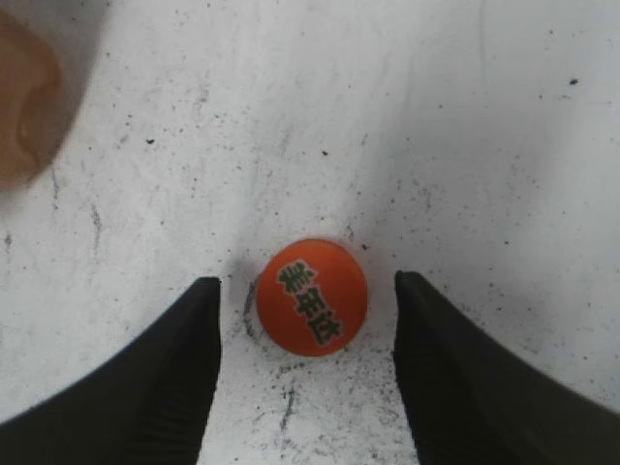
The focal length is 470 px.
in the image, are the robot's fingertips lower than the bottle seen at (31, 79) Yes.
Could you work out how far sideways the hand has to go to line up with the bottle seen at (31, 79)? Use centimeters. My estimate is 7.0 centimeters to the left.
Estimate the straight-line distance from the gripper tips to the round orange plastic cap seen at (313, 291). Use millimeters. Close to 7 millimeters.
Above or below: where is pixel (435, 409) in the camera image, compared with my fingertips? In the camera image, pixel (435, 409) is below the fingertips.
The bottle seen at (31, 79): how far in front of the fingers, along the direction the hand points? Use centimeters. Roughly 2.9 centimeters ahead of the tips.
